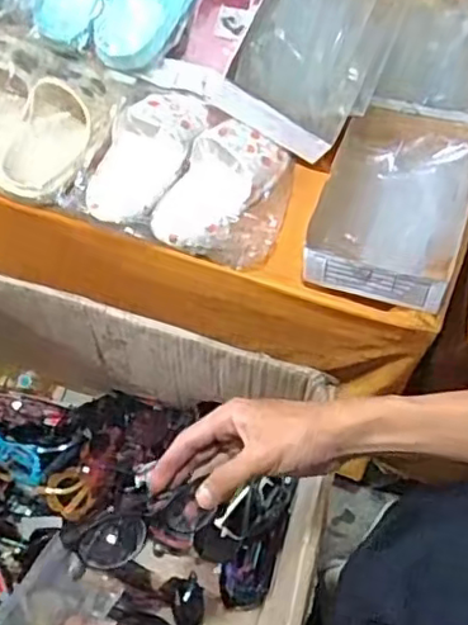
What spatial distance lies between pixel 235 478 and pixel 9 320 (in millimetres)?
437

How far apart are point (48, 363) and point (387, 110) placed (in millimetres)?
525

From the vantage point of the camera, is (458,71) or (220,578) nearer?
(220,578)

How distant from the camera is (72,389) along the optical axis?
949 mm

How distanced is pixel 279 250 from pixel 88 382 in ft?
0.994

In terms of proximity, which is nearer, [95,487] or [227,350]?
[227,350]

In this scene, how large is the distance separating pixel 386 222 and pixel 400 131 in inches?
5.64

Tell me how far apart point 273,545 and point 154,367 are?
24.8 centimetres

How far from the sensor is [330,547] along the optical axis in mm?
1395

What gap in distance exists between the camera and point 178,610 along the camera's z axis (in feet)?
2.665

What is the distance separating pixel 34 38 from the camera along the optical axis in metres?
0.933

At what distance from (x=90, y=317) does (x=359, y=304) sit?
302mm

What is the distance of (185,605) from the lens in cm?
81.4

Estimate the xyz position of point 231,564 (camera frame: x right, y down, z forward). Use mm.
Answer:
(-3, 298, 821)

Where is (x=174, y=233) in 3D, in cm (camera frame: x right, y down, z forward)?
(-7.0, -8.9, 83.4)

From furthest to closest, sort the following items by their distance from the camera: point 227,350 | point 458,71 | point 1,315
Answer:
point 458,71
point 1,315
point 227,350

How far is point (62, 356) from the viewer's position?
0.885 m

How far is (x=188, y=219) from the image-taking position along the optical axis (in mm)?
843

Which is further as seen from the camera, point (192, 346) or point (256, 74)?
point (256, 74)

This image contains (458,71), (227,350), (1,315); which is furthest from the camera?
(458,71)

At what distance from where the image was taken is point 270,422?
49.0 centimetres

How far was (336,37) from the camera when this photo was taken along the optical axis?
2.811ft

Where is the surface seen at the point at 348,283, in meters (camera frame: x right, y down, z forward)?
(0.128, -0.031, 0.805)
